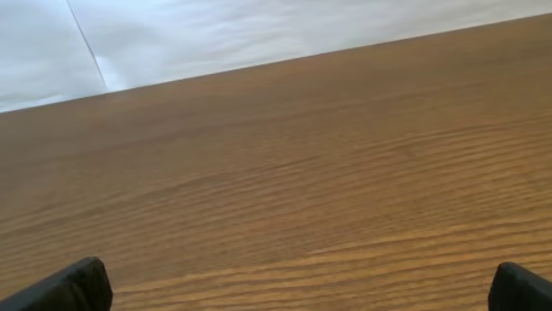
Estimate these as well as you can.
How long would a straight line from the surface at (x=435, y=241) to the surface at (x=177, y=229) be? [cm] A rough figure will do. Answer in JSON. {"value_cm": 21}
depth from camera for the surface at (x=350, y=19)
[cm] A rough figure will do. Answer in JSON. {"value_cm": 59}
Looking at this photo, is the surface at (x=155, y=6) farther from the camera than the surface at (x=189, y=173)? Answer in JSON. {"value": true}
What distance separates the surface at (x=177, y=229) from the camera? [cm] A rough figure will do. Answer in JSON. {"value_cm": 35}
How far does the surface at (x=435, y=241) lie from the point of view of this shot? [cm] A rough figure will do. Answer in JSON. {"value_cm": 29}
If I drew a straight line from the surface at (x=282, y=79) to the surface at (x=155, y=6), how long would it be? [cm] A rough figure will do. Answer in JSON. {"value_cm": 20}
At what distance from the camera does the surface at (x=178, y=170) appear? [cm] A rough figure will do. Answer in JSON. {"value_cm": 42}
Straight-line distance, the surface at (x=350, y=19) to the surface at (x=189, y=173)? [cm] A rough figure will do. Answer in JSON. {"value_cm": 34}
